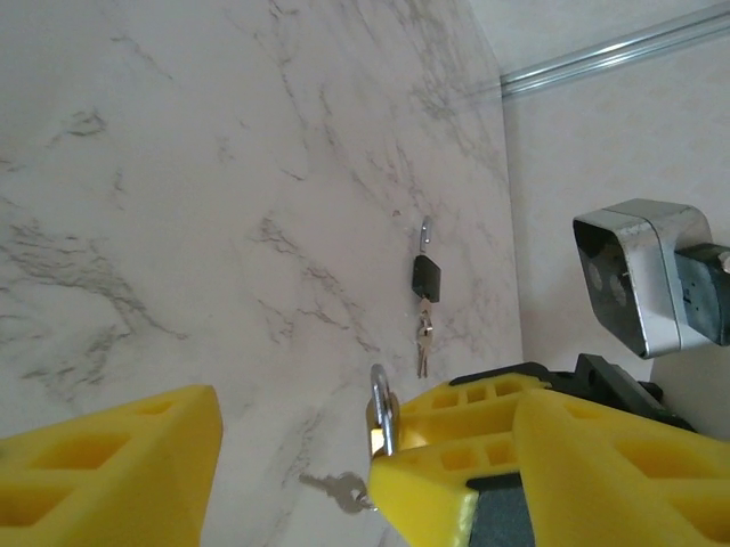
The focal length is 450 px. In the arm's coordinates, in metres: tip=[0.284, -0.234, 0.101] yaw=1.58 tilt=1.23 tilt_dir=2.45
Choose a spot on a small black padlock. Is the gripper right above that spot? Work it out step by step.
Small black padlock: pixel (424, 277)
Spot straight below the gripper: (113, 404)
Error right in the picture ≈ 0.227 m
Error up in the picture ≈ 0.097 m
Picture right, in the arm's axes = (cos(yaw), sin(yaw)) = (cos(1.58), sin(1.58)) = (-0.009, 1.000)
Picture up, in the arm's axes = (-sin(yaw), cos(yaw)) = (-1.000, -0.009)
Move = error right * picture right + error up * picture up = 0.227 * (-0.009, 1.000) + 0.097 * (-1.000, -0.009) = (-0.099, 0.226) m
Target = tip + move = (0.284, -0.234) + (-0.099, 0.226) = (0.185, -0.008) m
Distance to move = sqrt((-0.099)^2 + 0.226^2) = 0.247 m
Lined up (within 0.02 m)? 0.247 >= 0.02, so no
